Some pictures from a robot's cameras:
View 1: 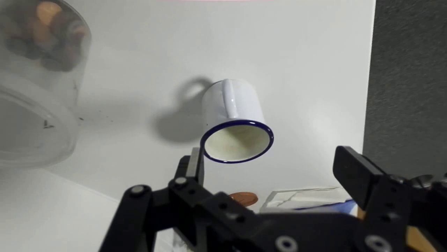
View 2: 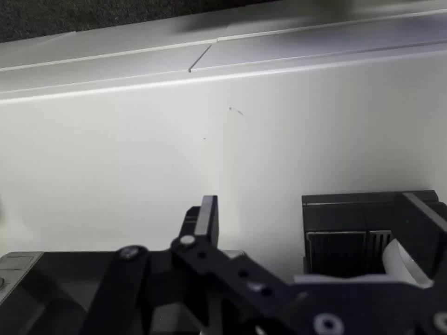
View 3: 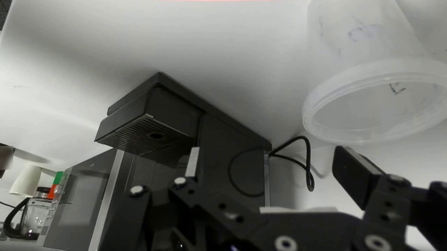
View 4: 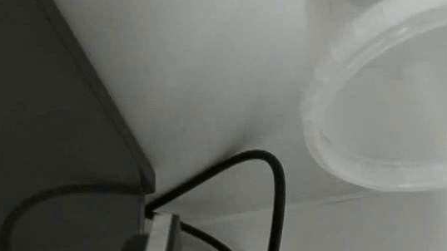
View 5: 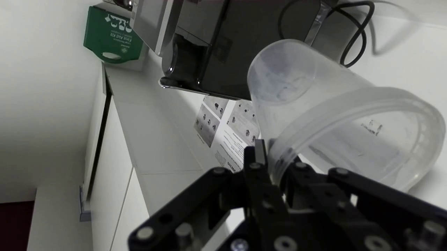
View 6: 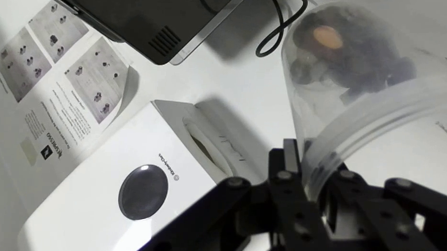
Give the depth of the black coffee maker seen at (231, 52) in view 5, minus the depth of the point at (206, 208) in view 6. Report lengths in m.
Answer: 0.296
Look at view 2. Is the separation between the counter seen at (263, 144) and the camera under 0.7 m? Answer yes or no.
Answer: Yes.
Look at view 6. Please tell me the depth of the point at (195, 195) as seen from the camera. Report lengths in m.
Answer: 0.443
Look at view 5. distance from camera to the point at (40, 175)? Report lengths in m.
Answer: 1.824
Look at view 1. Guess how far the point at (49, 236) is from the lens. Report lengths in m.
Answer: 0.417
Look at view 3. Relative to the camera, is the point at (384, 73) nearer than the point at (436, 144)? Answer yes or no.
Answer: Yes.
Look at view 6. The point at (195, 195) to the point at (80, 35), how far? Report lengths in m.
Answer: 0.541
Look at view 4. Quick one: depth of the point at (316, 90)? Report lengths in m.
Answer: 0.201
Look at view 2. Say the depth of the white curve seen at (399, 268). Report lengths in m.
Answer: 0.313
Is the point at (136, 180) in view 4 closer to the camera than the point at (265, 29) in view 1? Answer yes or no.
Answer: No.
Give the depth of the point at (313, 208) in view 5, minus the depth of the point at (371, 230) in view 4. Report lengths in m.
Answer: -0.373
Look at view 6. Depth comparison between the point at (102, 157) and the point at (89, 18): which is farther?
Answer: point at (102, 157)
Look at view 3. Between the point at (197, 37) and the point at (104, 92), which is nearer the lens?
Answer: point at (197, 37)
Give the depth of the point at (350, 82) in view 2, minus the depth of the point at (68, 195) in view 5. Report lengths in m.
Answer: -1.405
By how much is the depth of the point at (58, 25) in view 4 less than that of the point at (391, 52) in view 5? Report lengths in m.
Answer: 0.139
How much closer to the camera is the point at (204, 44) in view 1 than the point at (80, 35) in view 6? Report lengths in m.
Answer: 0.500
